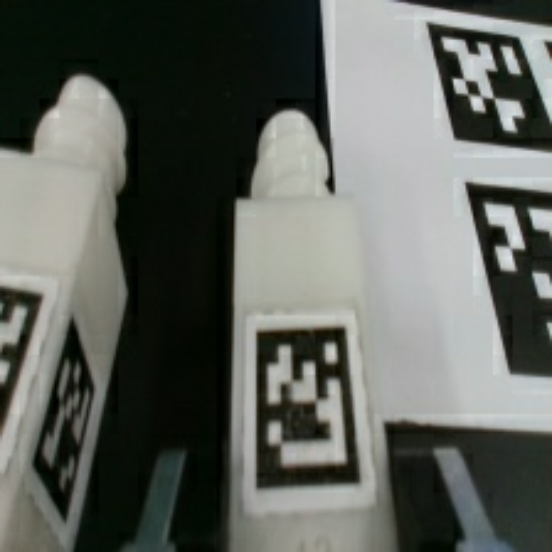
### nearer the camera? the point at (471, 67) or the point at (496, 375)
the point at (496, 375)

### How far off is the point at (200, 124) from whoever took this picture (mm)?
149mm

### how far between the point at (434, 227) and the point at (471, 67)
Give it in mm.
68mm

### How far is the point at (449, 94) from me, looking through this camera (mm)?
173mm

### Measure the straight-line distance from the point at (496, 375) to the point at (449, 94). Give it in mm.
80mm

